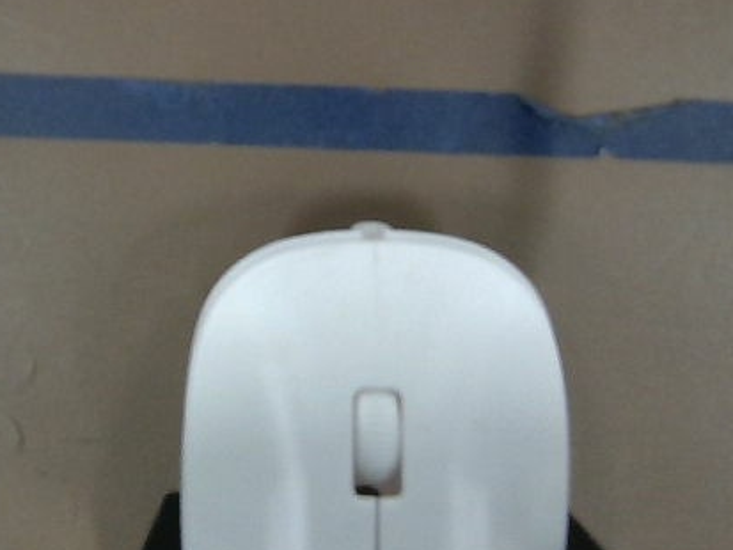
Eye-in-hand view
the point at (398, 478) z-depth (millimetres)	126
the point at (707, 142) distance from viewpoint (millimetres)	136
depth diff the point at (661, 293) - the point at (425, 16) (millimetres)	21
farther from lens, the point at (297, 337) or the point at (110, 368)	point at (110, 368)
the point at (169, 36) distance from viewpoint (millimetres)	123
